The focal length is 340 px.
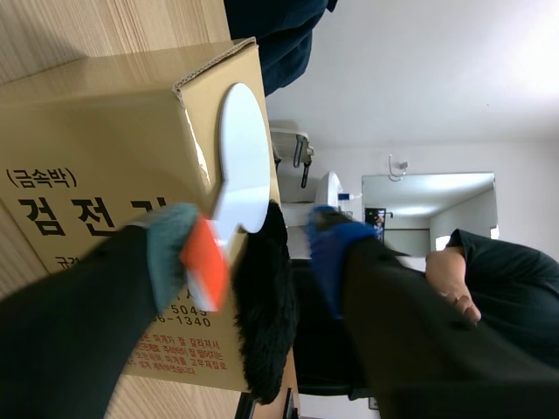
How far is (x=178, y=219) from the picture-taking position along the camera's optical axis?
0.090 metres

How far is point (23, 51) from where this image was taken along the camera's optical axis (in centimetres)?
15.8

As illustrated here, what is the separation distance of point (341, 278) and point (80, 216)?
0.359ft

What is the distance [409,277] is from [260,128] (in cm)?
12.4

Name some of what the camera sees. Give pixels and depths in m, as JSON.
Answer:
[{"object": "orange-red handle", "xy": [205, 260], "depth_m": 0.090}]

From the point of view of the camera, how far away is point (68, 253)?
153 millimetres

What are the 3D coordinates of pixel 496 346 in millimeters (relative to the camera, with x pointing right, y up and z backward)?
(32, -21, -51)

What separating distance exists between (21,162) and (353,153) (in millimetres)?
2391

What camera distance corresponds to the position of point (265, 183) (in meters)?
0.178

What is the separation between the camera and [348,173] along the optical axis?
7.993ft

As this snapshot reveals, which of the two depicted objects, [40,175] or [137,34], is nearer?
[40,175]

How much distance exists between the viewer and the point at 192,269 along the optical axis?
0.087m

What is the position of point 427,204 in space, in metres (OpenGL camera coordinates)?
(1.213, 0.021, -2.900)

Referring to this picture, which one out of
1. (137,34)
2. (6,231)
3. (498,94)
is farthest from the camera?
(498,94)

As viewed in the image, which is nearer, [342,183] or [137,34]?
[137,34]

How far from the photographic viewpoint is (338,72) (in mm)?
1506

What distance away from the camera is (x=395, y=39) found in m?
1.258

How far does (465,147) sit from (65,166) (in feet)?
8.094
